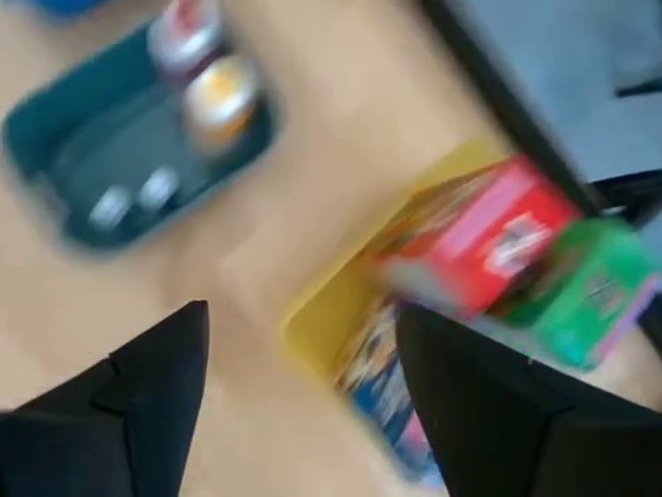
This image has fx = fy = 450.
Fingertips to the red cereal carton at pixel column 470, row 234: how far? (in cm) Tell me briefly.
Around 14.0cm, I'd say.
